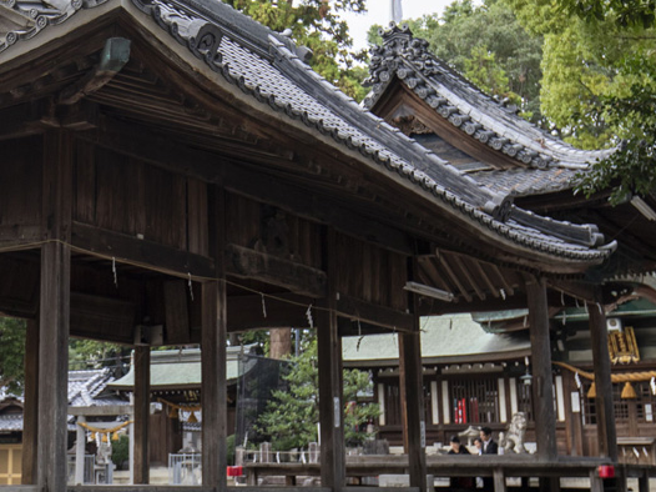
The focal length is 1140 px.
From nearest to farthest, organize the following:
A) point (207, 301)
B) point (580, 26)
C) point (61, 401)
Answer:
point (61, 401) → point (207, 301) → point (580, 26)

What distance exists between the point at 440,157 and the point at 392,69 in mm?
1814

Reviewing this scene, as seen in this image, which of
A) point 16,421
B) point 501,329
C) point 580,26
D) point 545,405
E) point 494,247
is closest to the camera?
point 494,247

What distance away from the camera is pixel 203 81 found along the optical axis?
7360mm

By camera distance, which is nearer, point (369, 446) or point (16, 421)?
point (369, 446)

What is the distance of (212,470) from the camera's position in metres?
9.82

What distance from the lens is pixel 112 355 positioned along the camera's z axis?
1581 inches

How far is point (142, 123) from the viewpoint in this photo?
902 centimetres

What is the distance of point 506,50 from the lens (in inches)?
2022

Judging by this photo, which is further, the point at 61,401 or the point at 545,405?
the point at 545,405

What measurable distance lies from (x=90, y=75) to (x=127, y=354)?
28.1m

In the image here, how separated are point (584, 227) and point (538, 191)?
198 centimetres

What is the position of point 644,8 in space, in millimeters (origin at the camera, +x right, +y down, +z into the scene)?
(2460, -1859, 8941)

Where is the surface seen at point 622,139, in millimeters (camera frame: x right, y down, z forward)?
(2979, -1095, 11749)

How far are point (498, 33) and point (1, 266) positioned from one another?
41330 mm

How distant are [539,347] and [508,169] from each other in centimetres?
305

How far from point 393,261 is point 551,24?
12.3 meters

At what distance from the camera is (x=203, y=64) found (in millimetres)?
7183

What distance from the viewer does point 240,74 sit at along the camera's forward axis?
7.81 meters

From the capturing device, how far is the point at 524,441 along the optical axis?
28.5 m

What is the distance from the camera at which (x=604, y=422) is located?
19.2 meters

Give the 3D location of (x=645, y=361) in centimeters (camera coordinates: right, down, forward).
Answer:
(774, 277, 2904)

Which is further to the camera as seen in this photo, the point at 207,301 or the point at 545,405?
the point at 545,405
